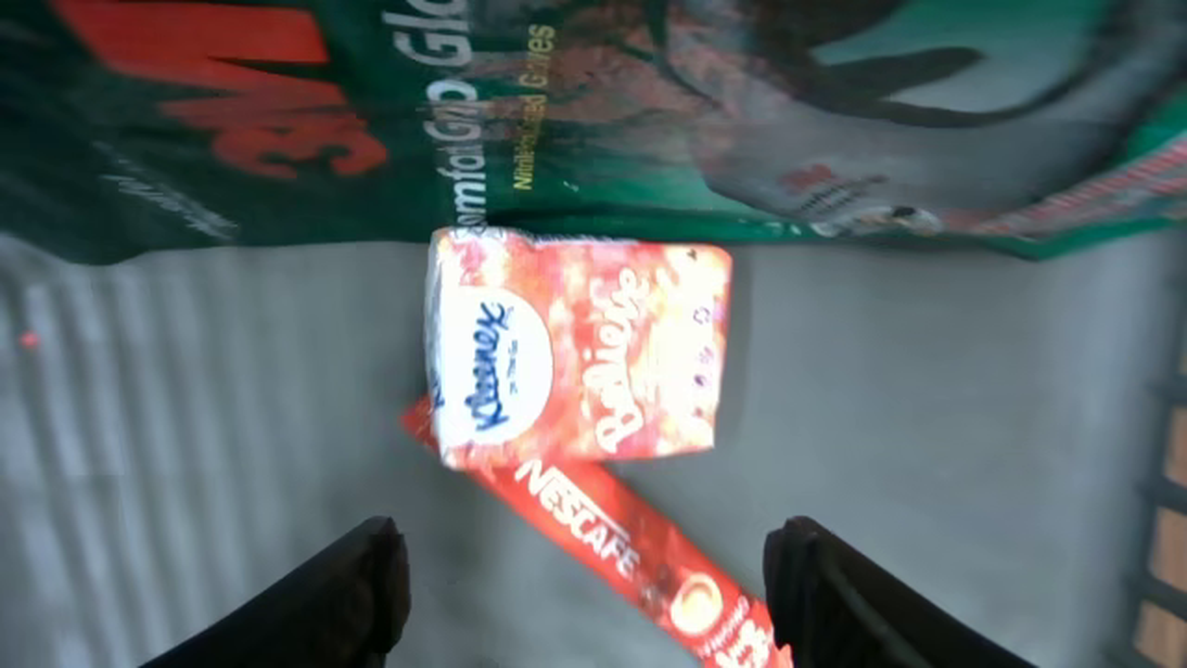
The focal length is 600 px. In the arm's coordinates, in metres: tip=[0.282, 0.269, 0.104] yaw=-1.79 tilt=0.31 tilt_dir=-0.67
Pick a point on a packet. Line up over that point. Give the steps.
Packet: pixel (575, 323)
Spot straight below the gripper: (561, 441)
Error right in the image ~ 0.004 m
Error up in the image ~ 0.029 m
Image right, in the arm's axes = (cos(yaw), sin(yaw)) = (cos(-1.79), sin(-1.79)) = (-0.217, -0.976)
Image up, in the arm's axes = (-sin(yaw), cos(yaw)) = (0.976, -0.217)
Move = error right * image right + error up * image up = 0.004 * (-0.217, -0.976) + 0.029 * (0.976, -0.217) = (0.027, -0.010) m
New position = tip + move = (0.282, 0.269) + (0.027, -0.010) = (0.309, 0.259) m
Length of the move = sqrt(0.027**2 + (-0.010)**2) = 0.029 m
Already lined up (within 0.02 m)? 0.029 >= 0.02, so no
